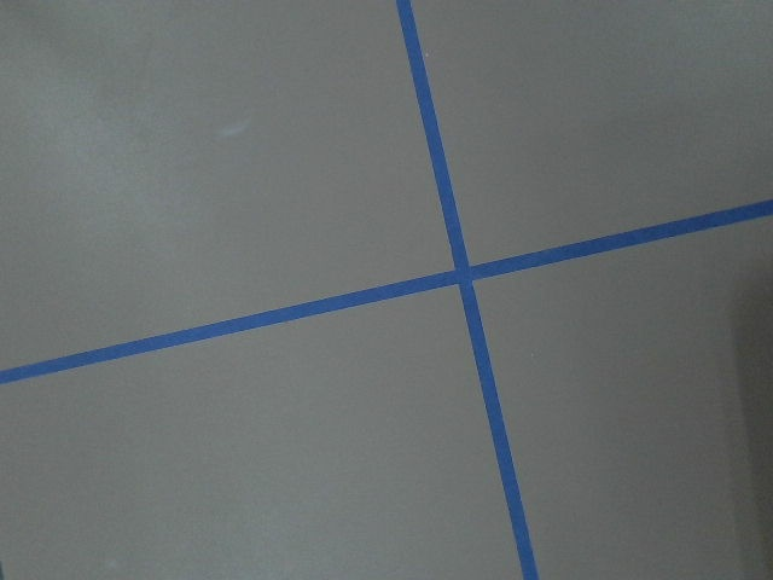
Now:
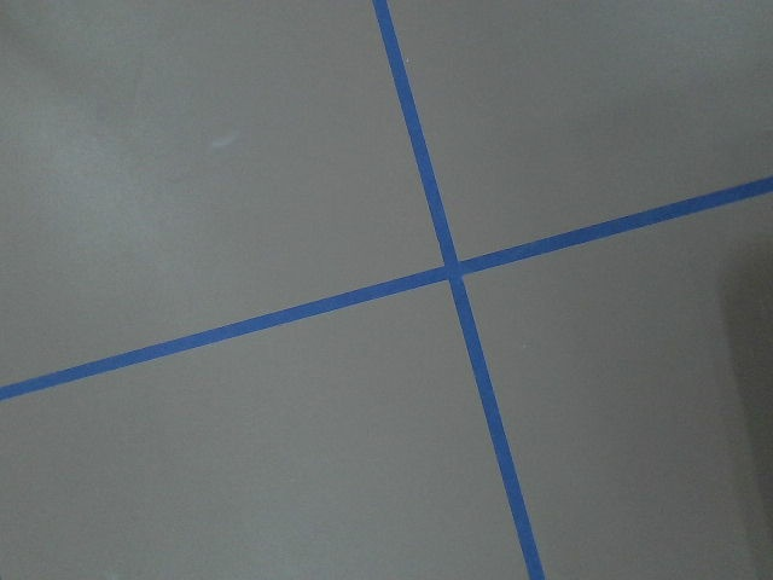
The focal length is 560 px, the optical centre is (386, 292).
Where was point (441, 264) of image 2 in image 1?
[452, 267]
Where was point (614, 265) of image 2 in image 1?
[626, 277]
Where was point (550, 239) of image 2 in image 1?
[563, 248]
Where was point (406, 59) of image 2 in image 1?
[425, 54]
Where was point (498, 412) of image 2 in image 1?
[502, 419]
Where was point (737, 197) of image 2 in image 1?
[755, 214]
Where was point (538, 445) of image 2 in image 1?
[540, 453]
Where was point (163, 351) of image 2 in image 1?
[167, 341]
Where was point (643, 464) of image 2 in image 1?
[643, 476]
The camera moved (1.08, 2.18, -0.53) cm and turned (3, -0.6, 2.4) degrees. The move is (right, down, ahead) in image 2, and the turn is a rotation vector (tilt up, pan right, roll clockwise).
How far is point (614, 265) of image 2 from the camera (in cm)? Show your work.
In image 1: (626, 277)
Lens distortion: small
Without the rotation = (626, 277) rotated by (-3, 0.6, -2.4) degrees = (633, 296)
Parallax in y = 296 − 265 = 31 px
Pixels from centre = 296 − 292 = 4 px
Depth = (focal length × move down − pixels from centre × move ahead) / parallax = (560 × 2.18 − 4 × (-0.53)) / 31 = (1220.8 − (-2.12)) / 31 = 1222.92 / 31 = 39.4 cm
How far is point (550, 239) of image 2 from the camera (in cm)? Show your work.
In image 1: (563, 248)
Lens distortion: small
Without the rotation = (563, 248) rotated by (-3, 0.6, -2.4) degrees = (568, 270)
Parallax in y = 270 − 239 = 31 px
Pixels from centre = 270 − 292 = -22 px
Depth = (focal length × move down − pixels from centre × move ahead) / parallax = (560 × 2.18 − (-22) × (-0.53)) / 31 = (1220.8 − 11.66) / 31 = 1209.14 / 31 = 39.0 cm
